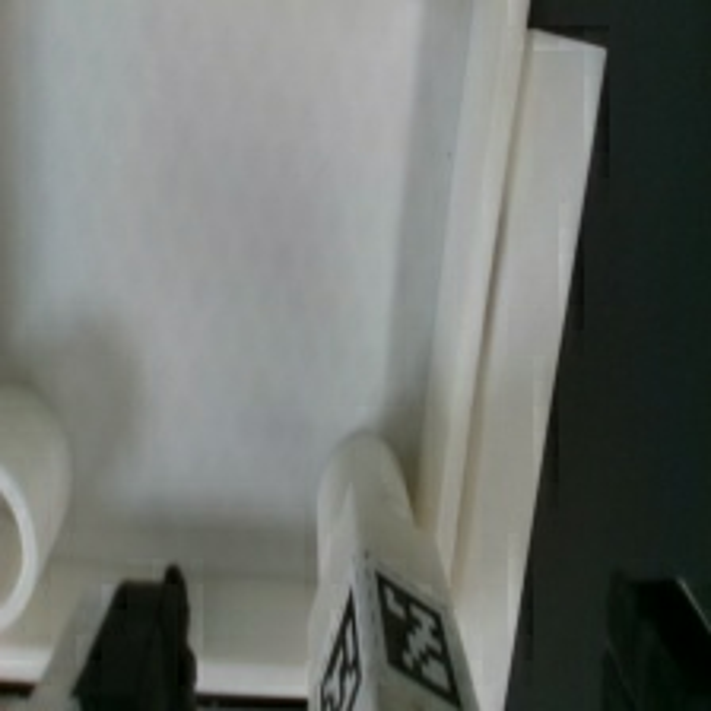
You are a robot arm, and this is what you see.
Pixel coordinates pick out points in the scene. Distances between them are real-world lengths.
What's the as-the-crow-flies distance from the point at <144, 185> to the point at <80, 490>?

6.4 cm

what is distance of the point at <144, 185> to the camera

15.5 cm

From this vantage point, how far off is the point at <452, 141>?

16.3 cm

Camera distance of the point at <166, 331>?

16.4 cm

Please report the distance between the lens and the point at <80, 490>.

17.0 cm

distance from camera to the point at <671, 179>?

17.6 cm

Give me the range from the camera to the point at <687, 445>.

19.9 cm

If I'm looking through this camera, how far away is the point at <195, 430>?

17.1 cm

